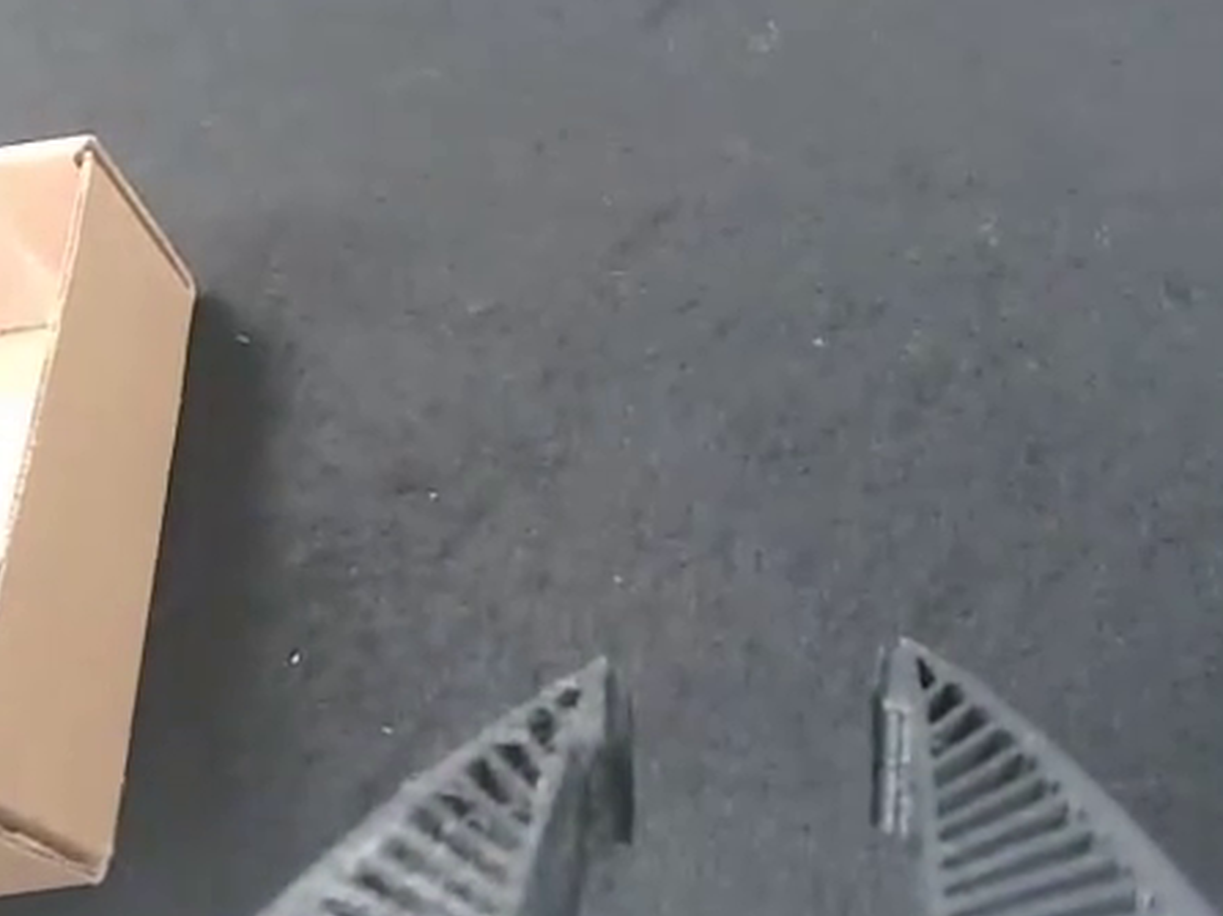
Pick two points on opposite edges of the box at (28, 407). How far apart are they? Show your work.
Real size ≈ 14.9 cm
Edges: (28, 143), (28, 889)
Size in pixels = 889 - 143 = 746 px
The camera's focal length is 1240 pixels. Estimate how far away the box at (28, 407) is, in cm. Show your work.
Depth = focal length * real size / size in pixels = 1240 * 14.9 / 746 = 24.8 cm
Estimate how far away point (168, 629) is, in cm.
26.0
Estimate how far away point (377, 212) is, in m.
0.312
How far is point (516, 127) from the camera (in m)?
0.320
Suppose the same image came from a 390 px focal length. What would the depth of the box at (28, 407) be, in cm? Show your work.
Depth = focal length * real size / size in pixels = 390 * 14.9 / 746 = 7.8 cm
